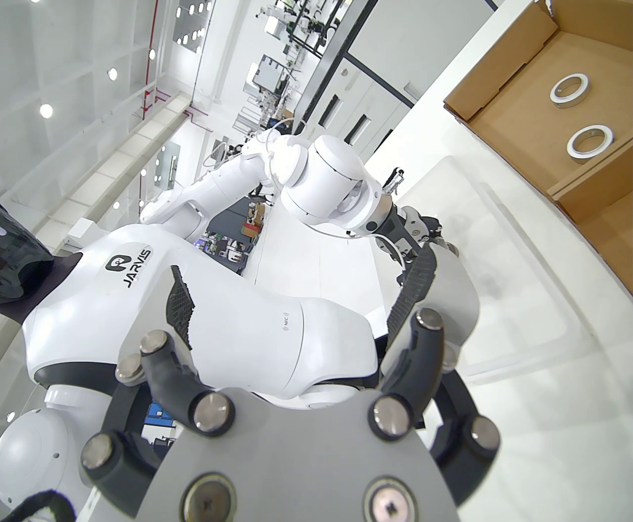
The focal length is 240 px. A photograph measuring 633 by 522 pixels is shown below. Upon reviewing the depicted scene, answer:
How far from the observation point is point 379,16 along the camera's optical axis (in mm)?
670

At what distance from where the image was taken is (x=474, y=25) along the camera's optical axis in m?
0.682

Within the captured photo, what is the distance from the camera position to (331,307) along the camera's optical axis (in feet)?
1.771

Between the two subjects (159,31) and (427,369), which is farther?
(159,31)

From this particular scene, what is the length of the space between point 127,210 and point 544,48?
667.4 cm

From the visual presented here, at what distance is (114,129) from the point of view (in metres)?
4.703

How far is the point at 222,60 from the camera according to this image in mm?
4860

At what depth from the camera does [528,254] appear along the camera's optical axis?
29.9 cm

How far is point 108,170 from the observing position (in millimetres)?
4488

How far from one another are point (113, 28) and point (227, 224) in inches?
149.69

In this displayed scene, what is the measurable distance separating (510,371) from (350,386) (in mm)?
310

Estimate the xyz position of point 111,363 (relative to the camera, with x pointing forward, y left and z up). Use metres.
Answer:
(0.310, 0.261, -0.151)

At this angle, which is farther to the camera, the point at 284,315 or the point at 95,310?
the point at 284,315

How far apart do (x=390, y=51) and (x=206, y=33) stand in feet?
18.897

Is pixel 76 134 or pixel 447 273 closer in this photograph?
pixel 447 273

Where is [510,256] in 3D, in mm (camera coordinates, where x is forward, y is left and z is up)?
(318, -289, -7)

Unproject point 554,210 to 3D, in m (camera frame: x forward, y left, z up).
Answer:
(0.286, -0.327, 0.054)

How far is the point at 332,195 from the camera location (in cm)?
29.3

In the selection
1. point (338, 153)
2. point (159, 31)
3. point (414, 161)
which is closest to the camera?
point (338, 153)

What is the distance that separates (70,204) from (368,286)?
17.325ft

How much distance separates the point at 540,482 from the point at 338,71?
1013 mm

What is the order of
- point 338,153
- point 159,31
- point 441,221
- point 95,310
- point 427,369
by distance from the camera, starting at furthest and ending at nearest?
point 159,31 → point 441,221 → point 95,310 → point 338,153 → point 427,369

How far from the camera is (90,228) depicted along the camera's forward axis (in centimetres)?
389.7
